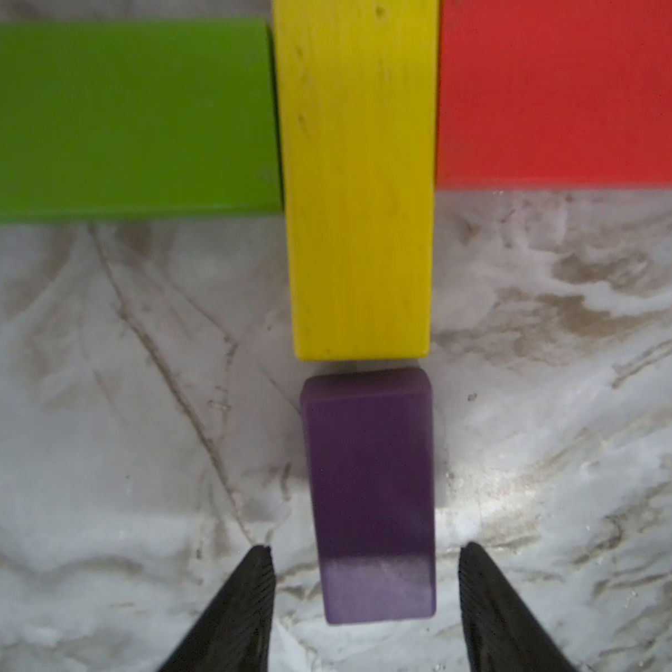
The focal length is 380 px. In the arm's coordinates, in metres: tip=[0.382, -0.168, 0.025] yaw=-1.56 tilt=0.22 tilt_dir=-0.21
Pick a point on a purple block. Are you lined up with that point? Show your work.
Purple block: pixel (370, 493)
Spot straight below the gripper: (367, 561)
Error right in the picture ≈ 0.001 m
Error up in the picture ≈ 0.020 m
Picture right, in the arm's axes = (cos(yaw), sin(yaw)) = (cos(-1.56), sin(-1.56)) = (0.011, -1.000)
Picture up, in the arm's axes = (-sin(yaw), cos(yaw)) = (1.000, 0.011)
Move = error right · picture right + error up · picture up = 0.001 · (0.011, -1.000) + 0.020 · (1.000, 0.011) = (0.020, -0.001) m
New position = tip + move = (0.382, -0.168) + (0.020, -0.001) = (0.402, -0.169) m
Length of the move = √(0.020² + (-0.001)²) = 0.02002 m
Lined up (within 0.02 m)? 0.02002 ≥ 0.02, so no
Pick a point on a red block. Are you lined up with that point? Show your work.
Red block: pixel (592, 94)
Spot straight below the gripper: (367, 561)
Error right in the picture ≈ 0.041 m
Error up in the picture ≈ 0.098 m
Picture right, in the arm's axes = (cos(yaw), sin(yaw)) = (cos(-1.56), sin(-1.56)) = (0.011, -1.000)
Picture up, in the arm's axes = (-sin(yaw), cos(yaw)) = (1.000, 0.011)
Move = error right · picture right + error up · picture up = 0.041 · (0.011, -1.000) + 0.098 · (1.000, 0.011) = (0.098, -0.040) m
New position = tip + move = (0.382, -0.168) + (0.098, -0.040) = (0.480, -0.208) m
Length of the move = √(0.098² + (-0.040)²) = 0.106 m
Lined up (within 0.02 m)? 0.106 ≥ 0.02, so no
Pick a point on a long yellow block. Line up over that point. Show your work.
Long yellow block: pixel (359, 175)
Spot straight below the gripper: (367, 561)
Error right in the picture ≈ -0.001 m
Error up in the picture ≈ 0.085 m
Picture right, in the arm's axes = (cos(yaw), sin(yaw)) = (cos(-1.56), sin(-1.56)) = (0.011, -1.000)
Picture up, in the arm's axes = (-sin(yaw), cos(yaw)) = (1.000, 0.011)
Move = error right · picture right + error up · picture up = -0.001 · (0.011, -1.000) + 0.085 · (1.000, 0.011) = (0.085, 0.002) m
New position = tip + move = (0.382, -0.168) + (0.085, 0.002) = (0.467, -0.166) m
Length of the move = √(0.085² + 0.002²) = 0.085 m
Lined up already (within 0.02 m)? 0.085 ≥ 0.02, so no
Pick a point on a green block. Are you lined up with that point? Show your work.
Green block: pixel (99, 119)
Spot straight below the gripper: (367, 561)
Error right in the picture ≈ -0.047 m
Error up in the picture ≈ 0.094 m
Picture right, in the arm's axes = (cos(yaw), sin(yaw)) = (cos(-1.56), sin(-1.56)) = (0.011, -1.000)
Picture up, in the arm's axes = (-sin(yaw), cos(yaw)) = (1.000, 0.011)
Move = error right · picture right + error up · picture up = -0.047 · (0.011, -1.000) + 0.094 · (1.000, 0.011) = (0.093, 0.048) m
New position = tip + move = (0.382, -0.168) + (0.093, 0.048) = (0.475, -0.120) m
Length of the move = √(0.093² + 0.048²) = 0.105 m
Lined up (within 0.02 m)? 0.105 ≥ 0.02, so no
